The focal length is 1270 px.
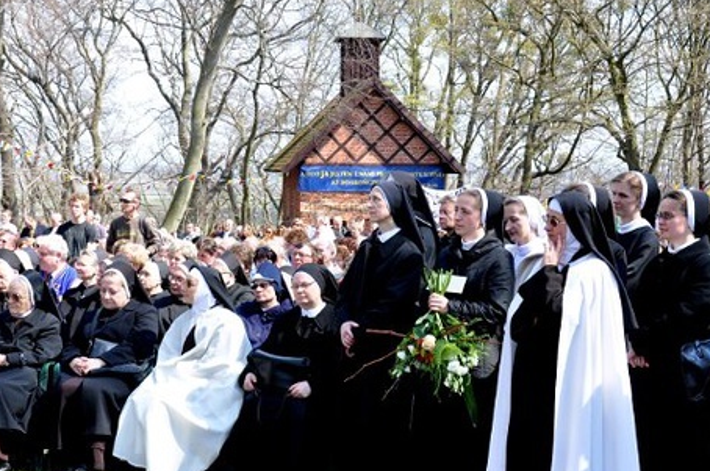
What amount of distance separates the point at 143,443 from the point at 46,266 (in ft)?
8.58

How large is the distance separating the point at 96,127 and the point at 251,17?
590 cm

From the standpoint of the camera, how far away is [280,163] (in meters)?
36.0

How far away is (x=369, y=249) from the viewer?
27.4 ft

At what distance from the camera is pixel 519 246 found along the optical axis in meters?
8.12

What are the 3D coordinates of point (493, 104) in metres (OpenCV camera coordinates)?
(4.04, -3.83, 37.65)

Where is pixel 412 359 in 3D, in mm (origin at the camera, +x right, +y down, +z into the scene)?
(345, 747, 7686)

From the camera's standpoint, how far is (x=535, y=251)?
697cm

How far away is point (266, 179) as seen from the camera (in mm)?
42972

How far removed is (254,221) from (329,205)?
13.5 meters

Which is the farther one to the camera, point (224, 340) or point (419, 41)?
point (419, 41)

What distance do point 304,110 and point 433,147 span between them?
596cm

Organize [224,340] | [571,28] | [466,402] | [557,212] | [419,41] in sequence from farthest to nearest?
[419,41] > [571,28] > [224,340] > [466,402] > [557,212]

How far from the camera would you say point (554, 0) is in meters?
32.9

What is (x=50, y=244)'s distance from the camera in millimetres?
10914

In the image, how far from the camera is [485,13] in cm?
3550

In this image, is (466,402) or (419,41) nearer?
(466,402)

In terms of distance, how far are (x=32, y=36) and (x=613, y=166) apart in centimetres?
1880

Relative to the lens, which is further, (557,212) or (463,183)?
(463,183)

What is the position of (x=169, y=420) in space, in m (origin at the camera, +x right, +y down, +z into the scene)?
(-1.31, 1.30, 8.88)

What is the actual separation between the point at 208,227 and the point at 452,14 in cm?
1073

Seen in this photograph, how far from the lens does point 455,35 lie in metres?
38.6

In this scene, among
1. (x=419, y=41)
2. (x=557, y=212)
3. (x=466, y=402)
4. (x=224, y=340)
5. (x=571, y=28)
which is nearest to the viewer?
(x=557, y=212)
